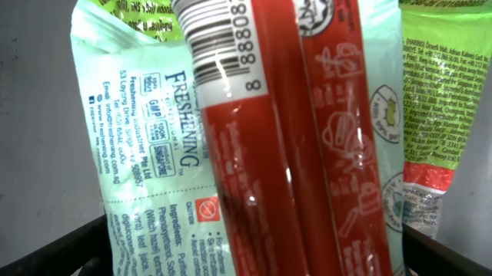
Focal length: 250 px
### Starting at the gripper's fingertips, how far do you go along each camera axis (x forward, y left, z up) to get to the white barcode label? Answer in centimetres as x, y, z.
(-4.3, 0.5, 5.8)

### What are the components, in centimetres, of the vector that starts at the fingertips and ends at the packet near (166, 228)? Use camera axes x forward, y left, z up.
(-3.7, 1.8, 1.2)

